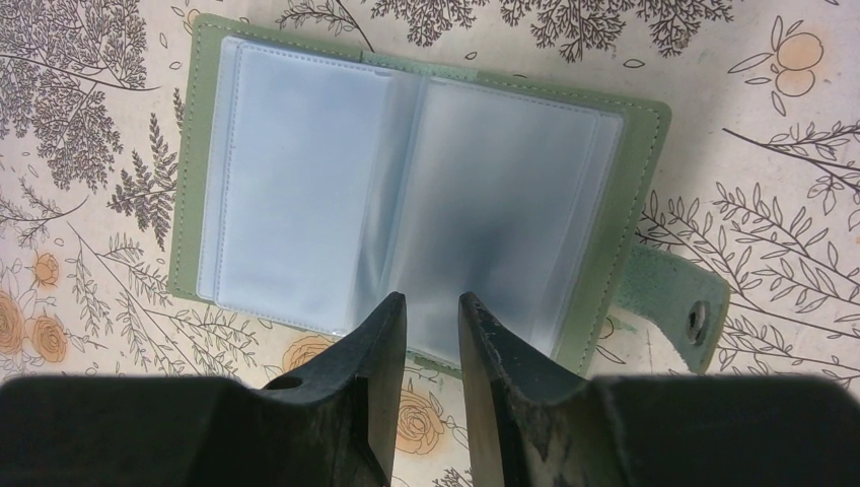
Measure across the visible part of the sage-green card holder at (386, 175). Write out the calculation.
Physical span: about 10.1 cm
Edges: (423, 356), (479, 71)
Apparent span = sqrt((479 - 423)^2 + (356 - 71)^2) = 290 px
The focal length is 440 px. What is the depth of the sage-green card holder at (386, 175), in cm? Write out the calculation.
Depth = focal length * physical span / apparent span = 440 * 10.1 / 290 = 15.3 cm
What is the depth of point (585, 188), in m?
0.134
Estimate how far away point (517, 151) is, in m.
0.137
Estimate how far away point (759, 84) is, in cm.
12.0
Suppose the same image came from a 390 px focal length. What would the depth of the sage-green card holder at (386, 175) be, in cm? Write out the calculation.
Depth = focal length * physical span / apparent span = 390 * 10.1 / 290 = 13.6 cm
